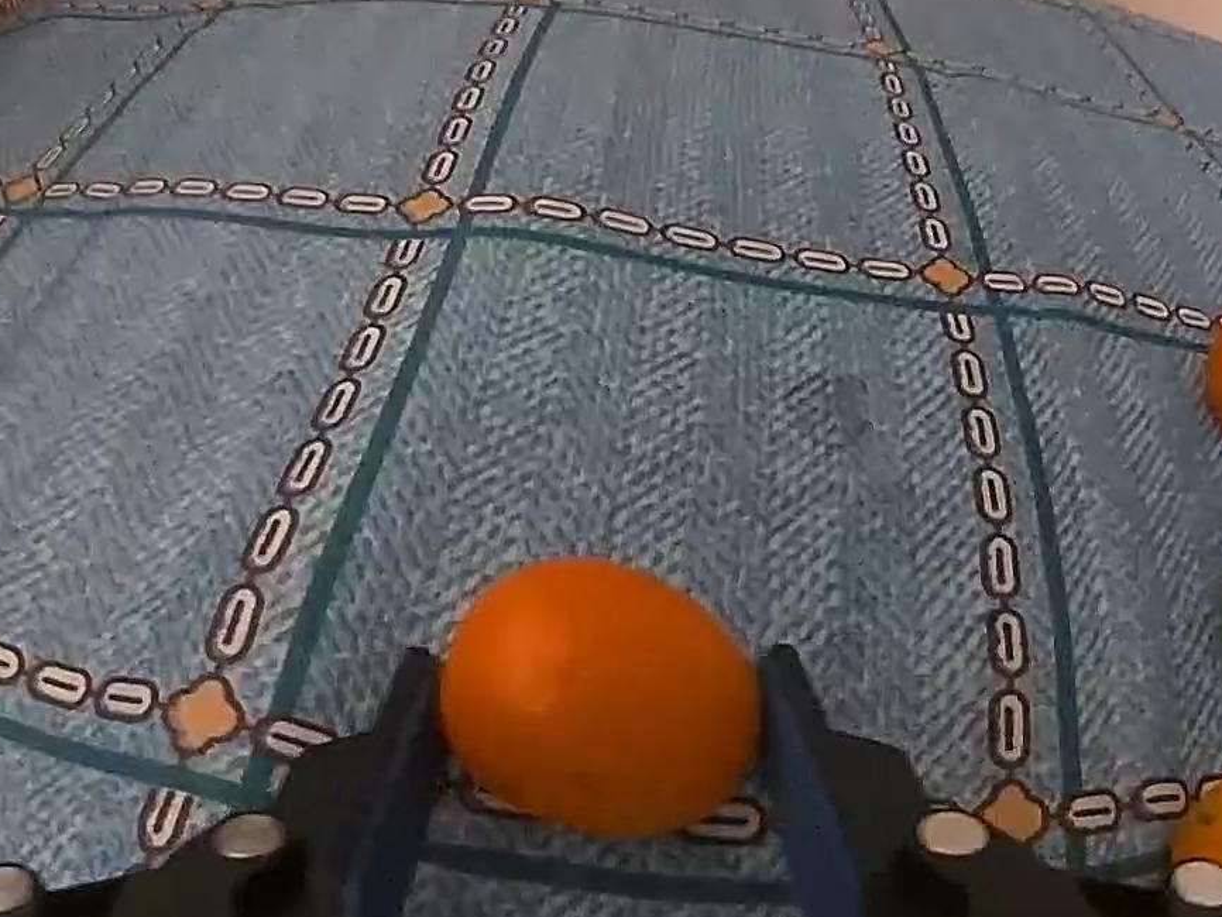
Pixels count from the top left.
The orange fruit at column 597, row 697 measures 4.1cm across.
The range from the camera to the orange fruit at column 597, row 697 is 9.7cm.
